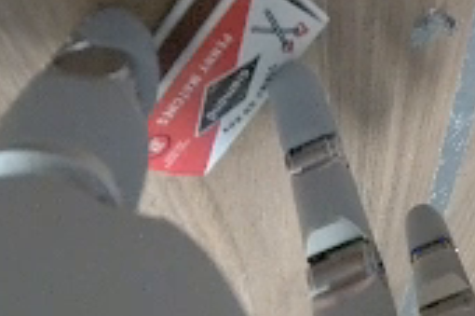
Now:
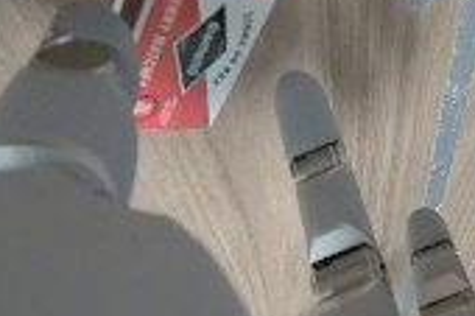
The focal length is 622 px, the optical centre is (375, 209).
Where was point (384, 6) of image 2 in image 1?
[388, 41]
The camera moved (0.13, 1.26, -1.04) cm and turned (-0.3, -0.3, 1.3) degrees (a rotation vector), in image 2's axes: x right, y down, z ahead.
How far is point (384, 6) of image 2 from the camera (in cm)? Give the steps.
Same point in image 1: (388, 41)
Lens distortion: small, but non-square pixels can throw off triangulation
Depth by eye: about 21.7 cm
